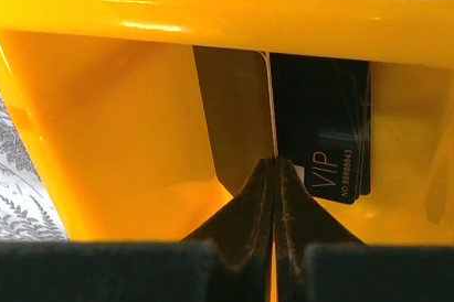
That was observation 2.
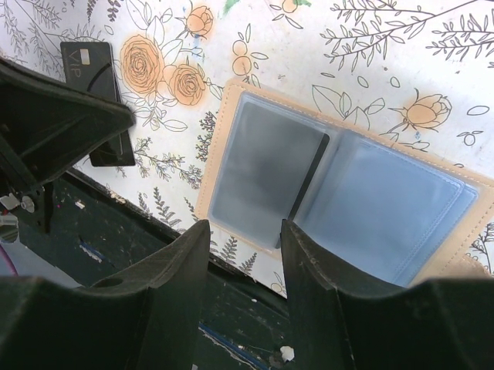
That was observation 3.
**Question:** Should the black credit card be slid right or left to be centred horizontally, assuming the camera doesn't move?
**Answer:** right

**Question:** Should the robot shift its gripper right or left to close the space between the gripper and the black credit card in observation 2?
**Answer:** right

